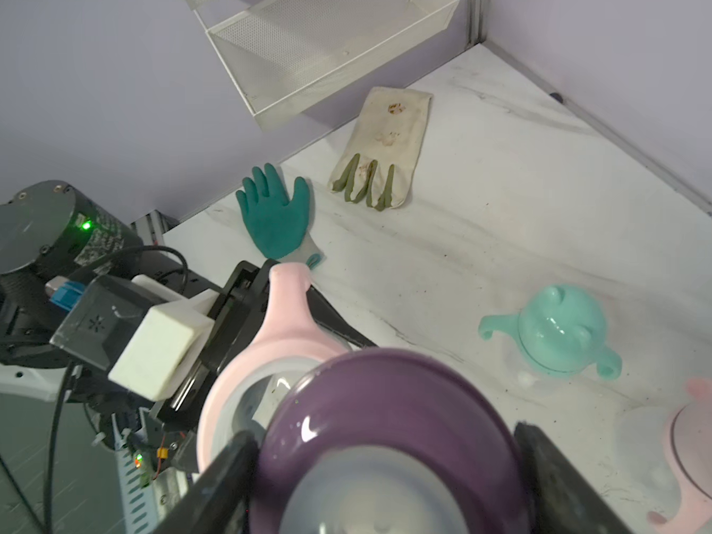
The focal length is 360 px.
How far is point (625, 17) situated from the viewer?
0.444 meters

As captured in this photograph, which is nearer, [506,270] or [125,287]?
[125,287]

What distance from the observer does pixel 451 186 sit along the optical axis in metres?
0.564

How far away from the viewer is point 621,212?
0.478m

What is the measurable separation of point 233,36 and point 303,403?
1.848 feet

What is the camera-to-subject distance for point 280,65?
1.816 ft

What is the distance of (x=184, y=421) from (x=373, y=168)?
0.474 metres

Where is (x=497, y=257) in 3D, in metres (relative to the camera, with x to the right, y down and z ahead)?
(0.204, -0.014, 0.498)

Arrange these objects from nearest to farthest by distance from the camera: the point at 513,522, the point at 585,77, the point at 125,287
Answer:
the point at 513,522, the point at 125,287, the point at 585,77

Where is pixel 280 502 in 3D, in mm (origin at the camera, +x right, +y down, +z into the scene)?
(-15, 44, 76)

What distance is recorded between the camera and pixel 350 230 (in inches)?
22.74

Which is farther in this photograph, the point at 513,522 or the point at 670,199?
the point at 670,199

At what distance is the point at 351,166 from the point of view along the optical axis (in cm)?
62.0

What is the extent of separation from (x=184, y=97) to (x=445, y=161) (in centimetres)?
41.9

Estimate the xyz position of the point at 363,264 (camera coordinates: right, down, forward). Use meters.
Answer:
(0.013, -0.005, 0.547)

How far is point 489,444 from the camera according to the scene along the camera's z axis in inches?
2.78

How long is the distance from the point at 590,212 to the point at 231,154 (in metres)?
0.600

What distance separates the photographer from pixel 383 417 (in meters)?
0.070

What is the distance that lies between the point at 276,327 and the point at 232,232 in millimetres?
522

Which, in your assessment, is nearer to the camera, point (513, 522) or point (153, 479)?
point (513, 522)

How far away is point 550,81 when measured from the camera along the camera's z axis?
0.615m

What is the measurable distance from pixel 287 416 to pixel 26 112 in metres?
0.616

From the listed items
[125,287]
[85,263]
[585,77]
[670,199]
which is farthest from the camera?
[585,77]
